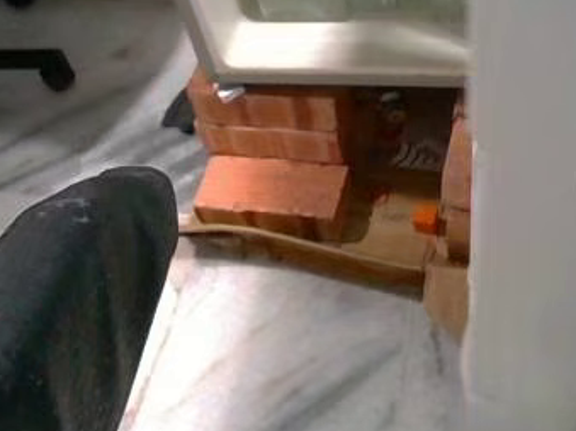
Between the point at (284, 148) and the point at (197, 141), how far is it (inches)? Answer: ~9.4 in
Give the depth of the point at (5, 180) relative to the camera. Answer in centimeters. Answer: ~118.6 cm
